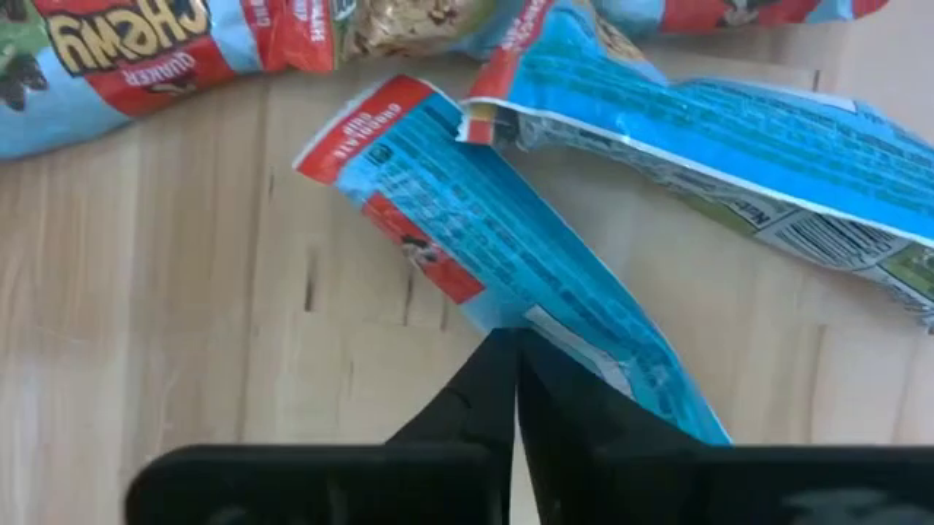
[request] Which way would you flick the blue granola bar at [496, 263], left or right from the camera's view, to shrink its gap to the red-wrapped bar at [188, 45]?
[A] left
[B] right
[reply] [A] left
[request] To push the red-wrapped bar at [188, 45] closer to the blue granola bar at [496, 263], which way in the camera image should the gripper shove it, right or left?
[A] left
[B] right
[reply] [B] right
